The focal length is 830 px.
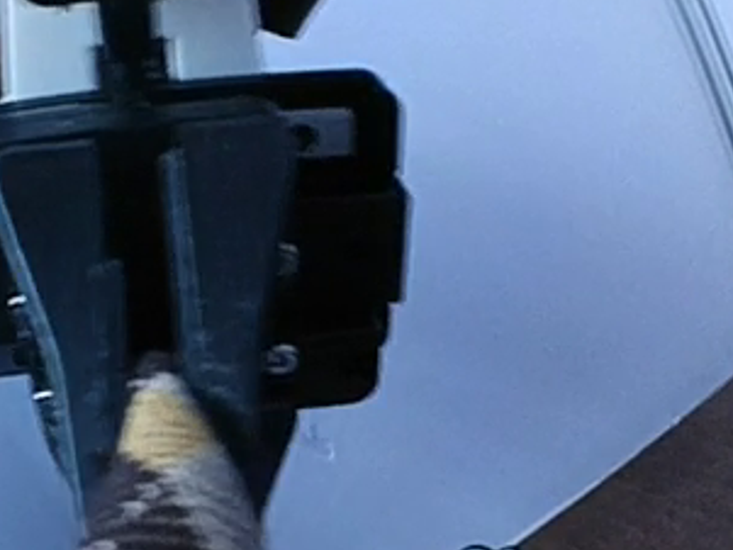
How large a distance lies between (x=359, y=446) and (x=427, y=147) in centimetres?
24.2

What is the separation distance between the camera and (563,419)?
714 millimetres

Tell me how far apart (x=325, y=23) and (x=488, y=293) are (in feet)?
0.825

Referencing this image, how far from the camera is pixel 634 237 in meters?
0.737

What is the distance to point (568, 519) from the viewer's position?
630mm

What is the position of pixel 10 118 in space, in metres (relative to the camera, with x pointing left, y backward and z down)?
(0.066, -0.145, -0.031)

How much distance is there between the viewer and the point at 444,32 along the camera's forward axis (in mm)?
654

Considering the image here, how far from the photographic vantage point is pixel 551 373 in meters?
0.707

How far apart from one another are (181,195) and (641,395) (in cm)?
69.6

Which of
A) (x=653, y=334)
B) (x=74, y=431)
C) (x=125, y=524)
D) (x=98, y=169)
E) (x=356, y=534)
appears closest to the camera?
(x=125, y=524)

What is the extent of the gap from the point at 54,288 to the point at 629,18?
724mm

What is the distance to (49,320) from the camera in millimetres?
109

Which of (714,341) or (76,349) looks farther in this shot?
(714,341)

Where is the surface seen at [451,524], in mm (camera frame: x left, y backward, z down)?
(-75, -676, 208)

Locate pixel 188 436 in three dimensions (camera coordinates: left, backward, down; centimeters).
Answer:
(2.0, -9.1, 1.8)

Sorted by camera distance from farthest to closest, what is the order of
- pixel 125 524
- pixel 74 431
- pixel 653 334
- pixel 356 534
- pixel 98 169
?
pixel 653 334 > pixel 356 534 > pixel 98 169 > pixel 74 431 > pixel 125 524

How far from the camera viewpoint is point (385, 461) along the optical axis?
2.136 ft

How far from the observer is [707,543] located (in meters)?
0.529

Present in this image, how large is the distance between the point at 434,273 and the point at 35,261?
0.554m

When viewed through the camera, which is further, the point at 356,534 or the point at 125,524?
the point at 356,534

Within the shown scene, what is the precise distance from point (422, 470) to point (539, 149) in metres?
0.286

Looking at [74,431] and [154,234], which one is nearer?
[74,431]

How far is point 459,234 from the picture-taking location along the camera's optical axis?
666 millimetres
